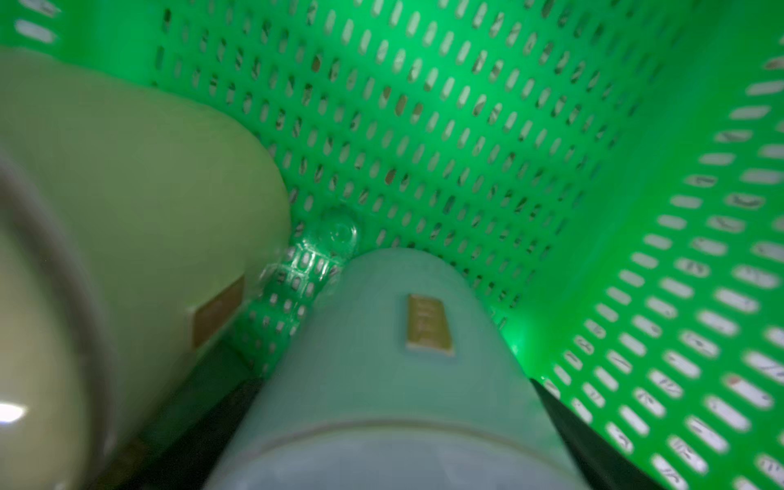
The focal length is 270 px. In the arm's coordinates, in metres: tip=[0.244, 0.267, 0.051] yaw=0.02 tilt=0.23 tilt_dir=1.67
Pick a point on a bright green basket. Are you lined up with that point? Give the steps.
Bright green basket: at (551, 141)
Going straight down, the gripper lands at: (392, 336)
Error right in the picture ≈ 0.063 m
Error up in the picture ≈ 0.081 m
Picture right, in the arm's axes = (cos(yaw), sin(yaw)) = (cos(0.02), sin(0.02)) = (1.000, 0.020)
Picture up, in the arm's axes = (-sin(yaw), cos(yaw)) = (-0.020, 1.000)
Move = error right × picture right + error up × picture up = 0.063 × (1.000, 0.020) + 0.081 × (-0.020, 1.000) = (0.061, 0.082) m
New position = tip + move = (0.244, 0.267) + (0.061, 0.082) = (0.305, 0.349) m
Distance to move = √(0.061² + 0.082²) = 0.102 m
Lined up (within 0.02 m)? 0.102 ≥ 0.02, so no
